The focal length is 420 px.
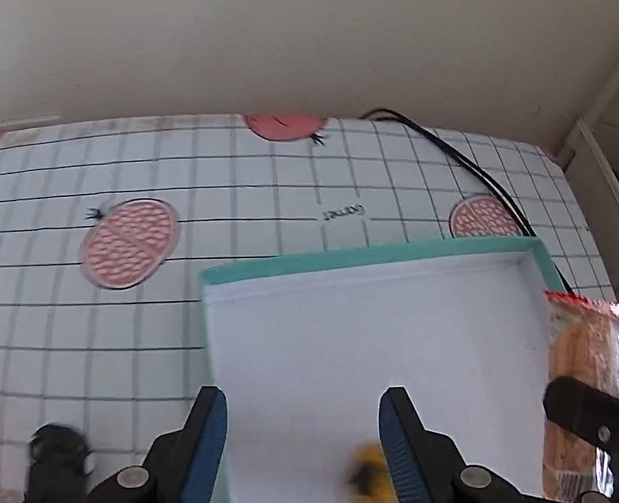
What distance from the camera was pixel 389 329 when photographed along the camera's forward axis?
0.243 m

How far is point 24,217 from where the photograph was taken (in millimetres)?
255

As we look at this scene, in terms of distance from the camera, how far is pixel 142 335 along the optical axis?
225 mm

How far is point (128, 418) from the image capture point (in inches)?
7.81

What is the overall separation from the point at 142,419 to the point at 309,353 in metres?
0.099

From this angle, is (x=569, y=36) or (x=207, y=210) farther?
(x=569, y=36)

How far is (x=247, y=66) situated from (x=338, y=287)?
0.246 metres

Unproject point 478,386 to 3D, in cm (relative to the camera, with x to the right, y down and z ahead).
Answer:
(10.3, 8.0, 23.1)

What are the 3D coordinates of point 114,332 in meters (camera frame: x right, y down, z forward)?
(-0.113, 0.045, 0.223)

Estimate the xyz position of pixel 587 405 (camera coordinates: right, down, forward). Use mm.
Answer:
(84, 44, 100)

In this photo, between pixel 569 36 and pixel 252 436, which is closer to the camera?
pixel 252 436

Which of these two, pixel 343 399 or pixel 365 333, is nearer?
pixel 343 399

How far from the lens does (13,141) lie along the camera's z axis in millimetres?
292

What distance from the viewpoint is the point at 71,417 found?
19.3 cm

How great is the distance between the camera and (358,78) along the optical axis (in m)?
0.395

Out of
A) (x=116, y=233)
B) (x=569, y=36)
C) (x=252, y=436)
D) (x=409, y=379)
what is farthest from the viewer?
(x=569, y=36)

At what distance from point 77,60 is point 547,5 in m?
0.456

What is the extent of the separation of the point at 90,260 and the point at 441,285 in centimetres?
22.7

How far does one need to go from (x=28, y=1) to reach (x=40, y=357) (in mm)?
312

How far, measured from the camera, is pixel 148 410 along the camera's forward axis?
0.666 ft

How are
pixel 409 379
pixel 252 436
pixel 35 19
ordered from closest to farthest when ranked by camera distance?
1. pixel 252 436
2. pixel 409 379
3. pixel 35 19

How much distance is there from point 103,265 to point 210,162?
0.354 feet

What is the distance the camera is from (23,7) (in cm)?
27.1
